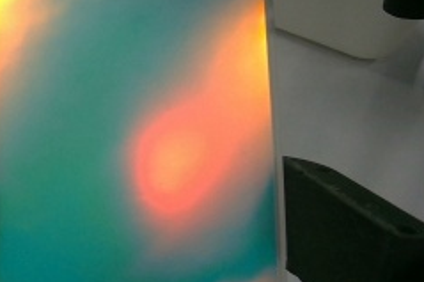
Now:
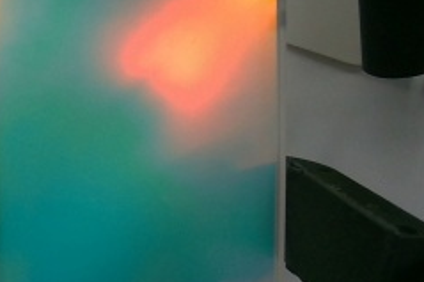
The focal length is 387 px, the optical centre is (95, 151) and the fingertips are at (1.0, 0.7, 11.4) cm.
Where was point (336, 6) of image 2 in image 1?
out of view
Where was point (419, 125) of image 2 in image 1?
[422, 119]
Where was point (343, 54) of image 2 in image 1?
[347, 45]
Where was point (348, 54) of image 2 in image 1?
[352, 46]
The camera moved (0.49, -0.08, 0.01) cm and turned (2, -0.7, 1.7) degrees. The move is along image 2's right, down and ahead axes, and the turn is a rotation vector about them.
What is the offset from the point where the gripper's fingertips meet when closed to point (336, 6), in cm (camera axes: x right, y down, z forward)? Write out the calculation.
Match in image 1: out of view, so can't triangulate
Depth by eye ≈ 22.9 cm
Right of the camera ≈ 14.4 cm
Down from the camera ≈ -8.7 cm
Offset = (right, down, depth) − fingertips = (14.4, -8.7, 22.9) − (1.0, 0.7, 11.4) = (13.4, -9.4, 11.5) cm
Between the fingers? no
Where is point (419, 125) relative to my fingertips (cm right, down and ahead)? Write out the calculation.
Match in image 1: (422, 119)
Lens distortion: small
With the camera's turn undone = (422, 119) rotated by (-2, 0.7, -1.7) degrees = (428, 122)
Shift in x = 428 − 419 = 9 px, too small to triangulate
Depth by eye ≈ 22.7 cm
Right of the camera ≈ 19.2 cm
Down from the camera ≈ -1.6 cm
Offset = (right, down, depth) − fingertips = (19.2, -1.6, 22.7) − (1.0, 0.7, 11.4) = (18.2, -2.3, 11.3) cm
Between the fingers? no
